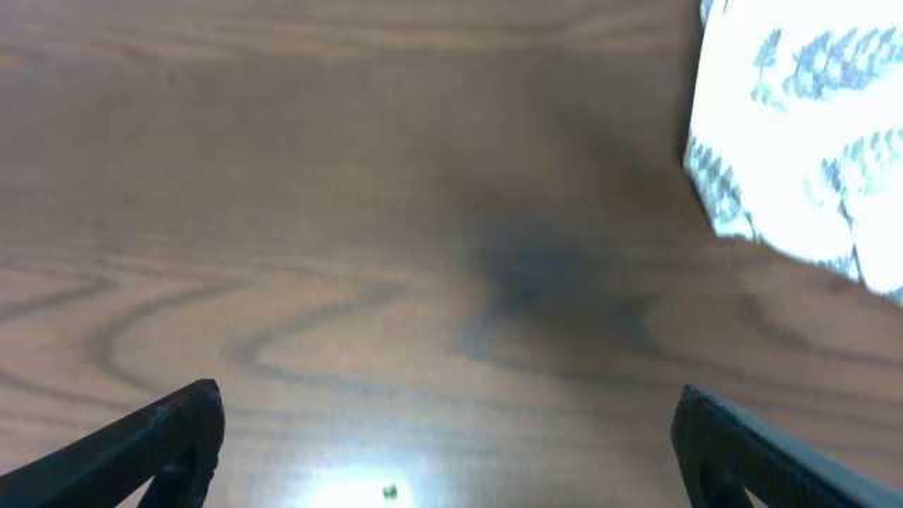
distance from fingertips to the fern-print cloth at (795, 160) = 26 cm
